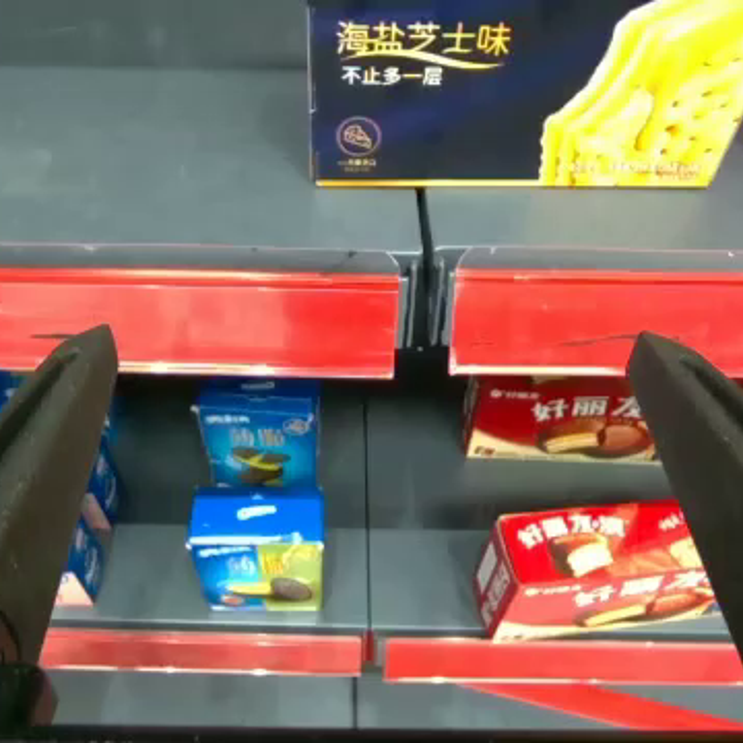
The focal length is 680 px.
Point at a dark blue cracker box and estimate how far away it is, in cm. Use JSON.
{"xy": [256, 413], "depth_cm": 53.8}
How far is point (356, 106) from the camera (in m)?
0.25
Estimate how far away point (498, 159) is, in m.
0.27
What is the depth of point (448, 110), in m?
0.25
